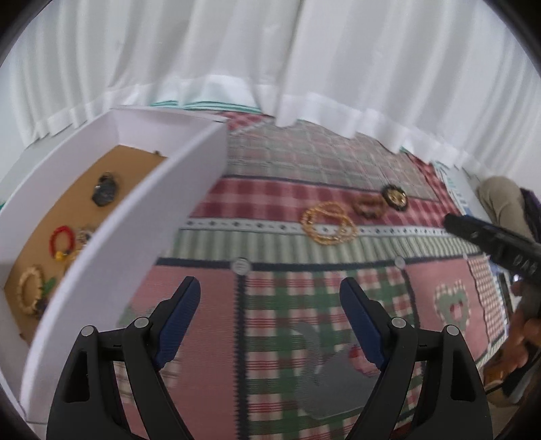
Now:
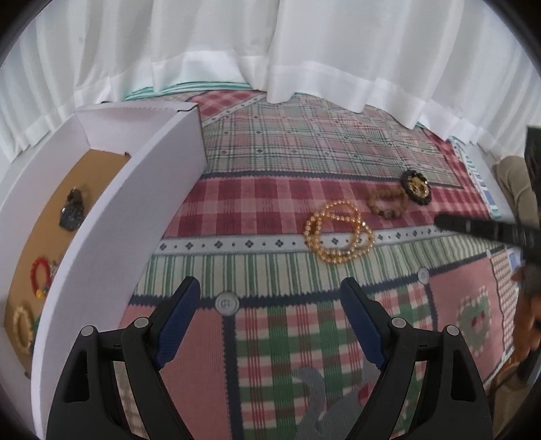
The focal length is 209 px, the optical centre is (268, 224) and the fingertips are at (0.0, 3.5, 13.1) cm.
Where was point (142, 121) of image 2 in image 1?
[179, 125]
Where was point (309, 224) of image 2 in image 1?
[306, 216]
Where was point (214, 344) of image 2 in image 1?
[227, 297]
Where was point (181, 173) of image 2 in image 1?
[211, 169]
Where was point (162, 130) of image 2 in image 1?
[199, 134]
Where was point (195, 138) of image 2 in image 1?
[223, 146]
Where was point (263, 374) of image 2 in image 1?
[267, 325]
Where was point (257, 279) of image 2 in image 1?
[265, 250]
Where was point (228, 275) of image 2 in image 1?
[242, 246]
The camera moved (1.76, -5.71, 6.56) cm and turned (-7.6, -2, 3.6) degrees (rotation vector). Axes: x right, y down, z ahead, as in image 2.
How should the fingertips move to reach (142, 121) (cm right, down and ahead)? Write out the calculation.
Same point in image 1: (179, 125)
Lens distortion: too large to triangulate
Estimated depth ≈ 21.2 cm
Right of the camera ≈ -16.5 cm
Down from the camera ≈ -13.4 cm
Offset = (right, down, depth) - fingertips = (-16.5, -13.4, 21.2) - (0.0, 3.5, 13.1) = (-16.5, -16.9, 8.1) cm
Would closing now pinch that exact spot? no
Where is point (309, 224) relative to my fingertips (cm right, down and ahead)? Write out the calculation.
Same point in image 1: (306, 216)
Lens distortion: small
Corrected for the turn = (306, 216) rotated by (7.6, 2, -3.6) degrees = (313, 185)
Disparity in y = 185 - 224 = -39 px
Pixels from centre = 185 - 224 = -39 px
Depth = (focal length · move down - pixels from centre · move ahead) / disparity = (209 · (-5.71) - (-39) · 6.56) / (-39) = (-1193.39 - (-255.84)) / (-39) = -937.55 / (-39) = 24.0 cm
Right of the camera = (x - centre x) · depth / focal length = (309 - 268) · 24.0 / 209 = 4.7 cm
Down from the camera = (y - centre y) · depth / focal length = (224 - 224) · 24.0 / 209 = 0.0 cm
Offset = (right, down, depth) - fingertips = (4.7, 0.0, 24.0) - (0.0, 3.5, 13.1) = (4.7, -3.5, 10.9) cm
Would closing now pinch that exact spot? no
